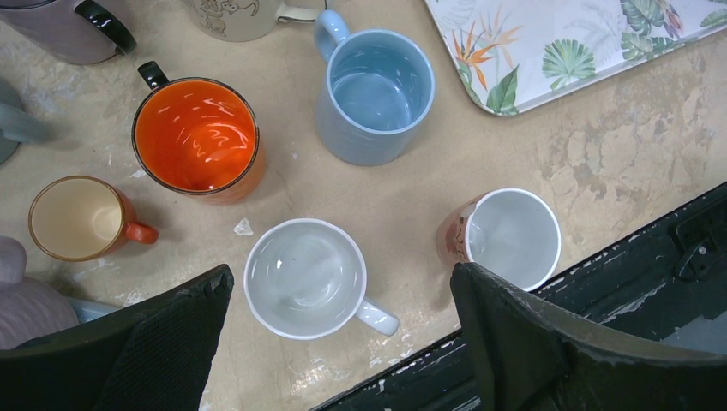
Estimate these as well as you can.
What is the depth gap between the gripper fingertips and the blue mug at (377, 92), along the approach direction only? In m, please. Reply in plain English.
The along-axis distance from the fingertips to the blue mug at (377, 92) works out to 0.26 metres.
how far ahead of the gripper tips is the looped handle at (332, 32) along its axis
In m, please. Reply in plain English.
Looking down the gripper's axis, the fingertips are behind the looped handle at (332, 32) by 0.23 metres.
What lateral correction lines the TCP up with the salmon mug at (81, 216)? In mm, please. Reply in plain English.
The left/right displacement of the salmon mug at (81, 216) relative to the tool tip is 210 millimetres to the left.
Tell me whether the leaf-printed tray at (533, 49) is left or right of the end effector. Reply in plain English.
From the hand's current position, the leaf-printed tray at (533, 49) is to the right.
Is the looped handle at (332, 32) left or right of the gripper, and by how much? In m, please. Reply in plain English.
Centering the tool tip on the looped handle at (332, 32) calls for a sideways translation of 0.02 metres to the left.
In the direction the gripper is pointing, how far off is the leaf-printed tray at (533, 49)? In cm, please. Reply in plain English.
To be level with the leaf-printed tray at (533, 49), the gripper must still advance 33 centimetres.
